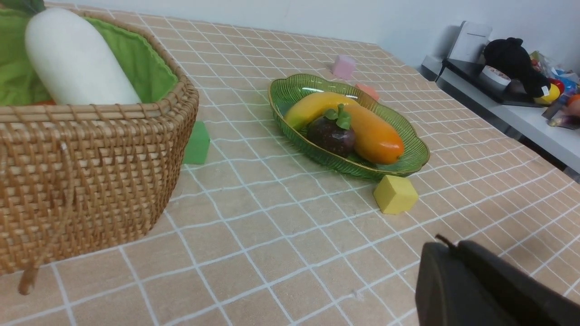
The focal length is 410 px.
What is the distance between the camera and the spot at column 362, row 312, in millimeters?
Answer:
357 mm
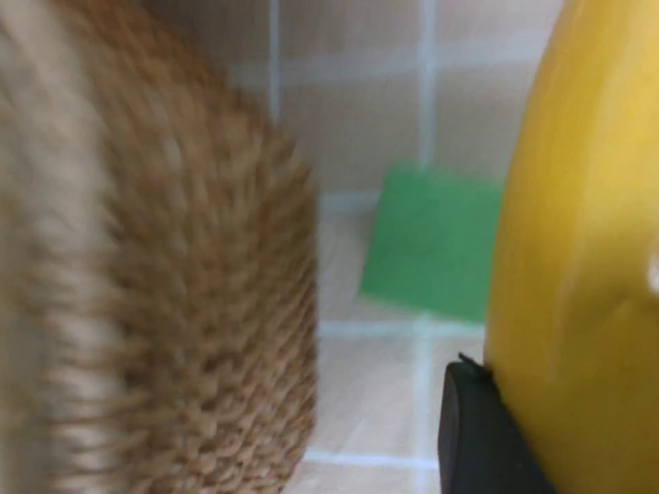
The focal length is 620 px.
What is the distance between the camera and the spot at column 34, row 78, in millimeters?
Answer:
74 mm
